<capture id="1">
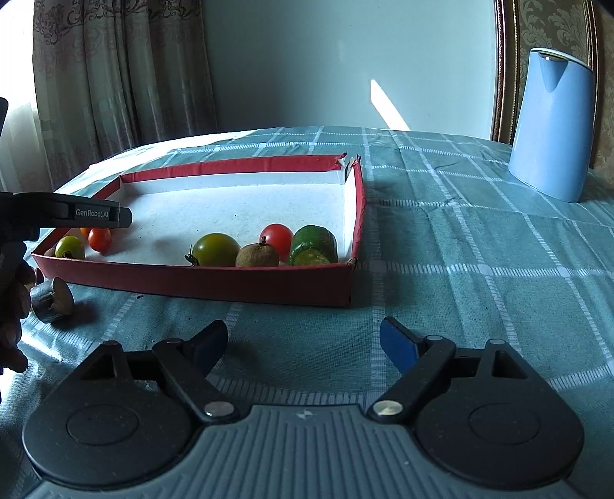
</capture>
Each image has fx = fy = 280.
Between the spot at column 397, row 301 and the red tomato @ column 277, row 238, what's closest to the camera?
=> Looks like the spot at column 397, row 301.
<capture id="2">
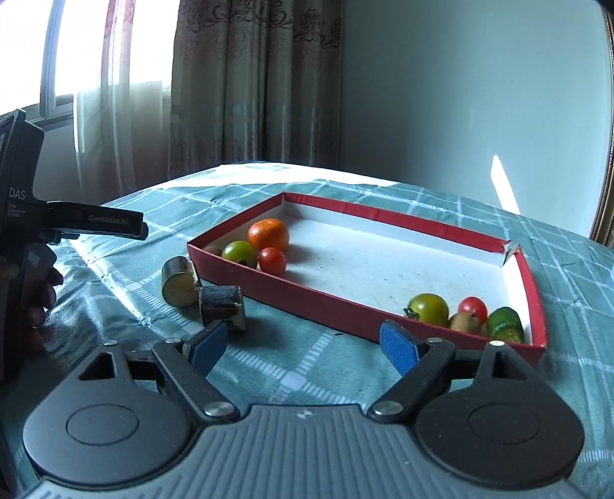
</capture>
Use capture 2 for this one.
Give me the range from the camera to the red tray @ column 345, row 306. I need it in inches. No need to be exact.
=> Roughly 8 inches from the viewpoint.
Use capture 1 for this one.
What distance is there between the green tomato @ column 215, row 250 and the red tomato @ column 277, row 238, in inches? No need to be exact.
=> Around 2 inches.
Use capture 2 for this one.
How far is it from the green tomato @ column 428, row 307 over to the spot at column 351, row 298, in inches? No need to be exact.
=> Roughly 3 inches in a straight line.
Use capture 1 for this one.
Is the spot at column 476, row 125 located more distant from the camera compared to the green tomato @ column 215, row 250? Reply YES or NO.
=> YES
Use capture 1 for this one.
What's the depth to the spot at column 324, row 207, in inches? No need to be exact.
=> That's 11 inches.
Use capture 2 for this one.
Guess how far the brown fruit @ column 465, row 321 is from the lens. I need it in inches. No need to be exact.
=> It's roughly 7 inches from the lens.
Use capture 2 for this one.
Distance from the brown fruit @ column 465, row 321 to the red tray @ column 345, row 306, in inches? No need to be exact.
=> About 4 inches apart.
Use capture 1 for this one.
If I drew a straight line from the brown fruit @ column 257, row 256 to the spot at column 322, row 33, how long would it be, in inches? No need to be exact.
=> The distance is about 43 inches.
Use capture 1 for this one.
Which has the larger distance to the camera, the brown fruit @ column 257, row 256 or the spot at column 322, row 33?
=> I'd go with the spot at column 322, row 33.
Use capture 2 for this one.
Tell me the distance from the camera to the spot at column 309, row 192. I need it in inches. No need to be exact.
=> That's 21 inches.
